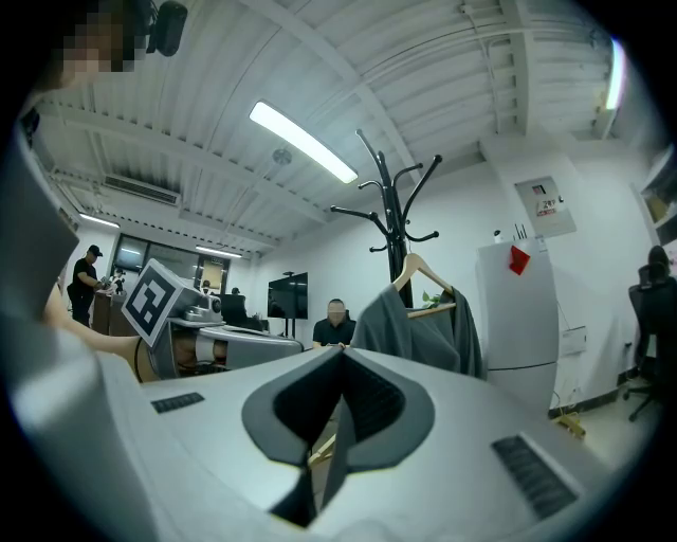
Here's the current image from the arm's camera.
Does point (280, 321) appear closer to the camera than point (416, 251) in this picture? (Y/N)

N

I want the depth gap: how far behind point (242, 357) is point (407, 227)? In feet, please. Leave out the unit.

6

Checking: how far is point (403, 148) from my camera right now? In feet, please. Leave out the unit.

4

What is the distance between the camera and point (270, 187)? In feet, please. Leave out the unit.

6

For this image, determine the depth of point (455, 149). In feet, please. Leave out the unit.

4

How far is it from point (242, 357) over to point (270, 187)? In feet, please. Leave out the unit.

8

